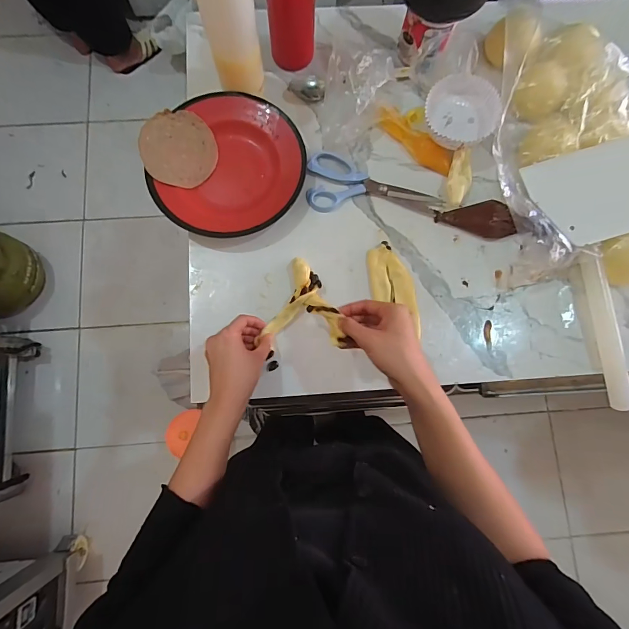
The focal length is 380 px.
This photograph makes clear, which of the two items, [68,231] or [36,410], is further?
[68,231]

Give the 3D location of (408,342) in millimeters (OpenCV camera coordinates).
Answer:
(93, 28, 371)

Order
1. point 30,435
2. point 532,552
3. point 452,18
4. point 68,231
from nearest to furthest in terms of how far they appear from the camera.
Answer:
point 532,552, point 452,18, point 30,435, point 68,231

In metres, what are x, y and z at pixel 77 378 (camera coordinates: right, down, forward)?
(-0.819, 0.221, 1.303)

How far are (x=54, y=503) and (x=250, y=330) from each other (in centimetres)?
120.0

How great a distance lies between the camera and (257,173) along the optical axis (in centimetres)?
54.3

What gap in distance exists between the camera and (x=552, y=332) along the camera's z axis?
51.0cm

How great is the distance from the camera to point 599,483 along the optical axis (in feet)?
5.17

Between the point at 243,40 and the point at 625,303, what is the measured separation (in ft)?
2.04

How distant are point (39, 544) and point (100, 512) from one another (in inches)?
7.09

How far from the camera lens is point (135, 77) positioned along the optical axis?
5.025 ft

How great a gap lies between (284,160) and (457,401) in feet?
3.58

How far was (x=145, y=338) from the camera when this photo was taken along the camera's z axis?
1.37 m

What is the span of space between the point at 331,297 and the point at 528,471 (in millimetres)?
1189

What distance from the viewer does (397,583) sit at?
0.22 m

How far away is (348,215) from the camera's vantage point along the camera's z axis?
0.54 meters

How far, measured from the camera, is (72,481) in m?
1.24

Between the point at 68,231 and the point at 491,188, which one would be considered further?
the point at 68,231

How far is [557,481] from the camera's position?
4.183ft

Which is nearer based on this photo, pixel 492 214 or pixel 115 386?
pixel 492 214

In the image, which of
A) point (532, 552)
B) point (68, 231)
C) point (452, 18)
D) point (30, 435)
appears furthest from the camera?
point (68, 231)

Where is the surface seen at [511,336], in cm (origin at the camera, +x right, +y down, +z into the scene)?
(26.5, 3.0, 50.8)

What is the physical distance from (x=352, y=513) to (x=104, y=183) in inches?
62.18
